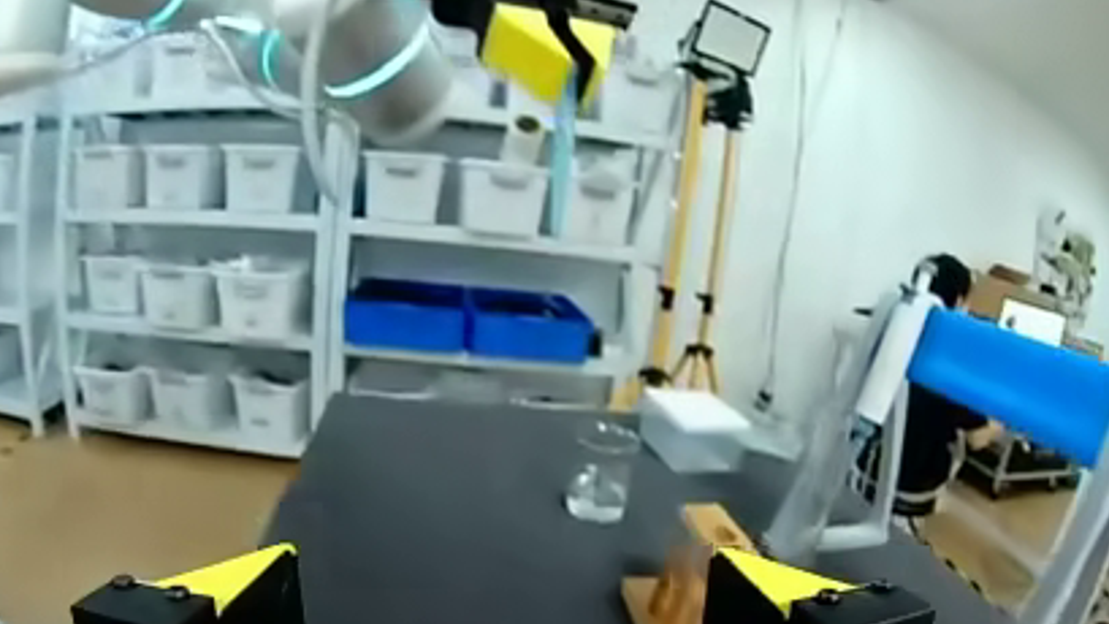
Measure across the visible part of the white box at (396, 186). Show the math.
Real span ~ 25.2 cm
Edge pixels: (368, 185), (441, 188)
Span in pixels = sqrt((441 - 368)**2 + (188 - 185)**2) = 73 px
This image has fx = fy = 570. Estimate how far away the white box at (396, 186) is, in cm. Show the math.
Depth = focal length * real span / span in pixels = 570 * 25.2 / 73 = 196.8 cm
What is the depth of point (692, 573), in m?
0.355
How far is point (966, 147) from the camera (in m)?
2.530
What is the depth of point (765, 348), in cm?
265.7
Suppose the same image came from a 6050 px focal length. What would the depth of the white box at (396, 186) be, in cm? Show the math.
Depth = focal length * real span / span in pixels = 6050 * 25.2 / 73 = 2088.5 cm
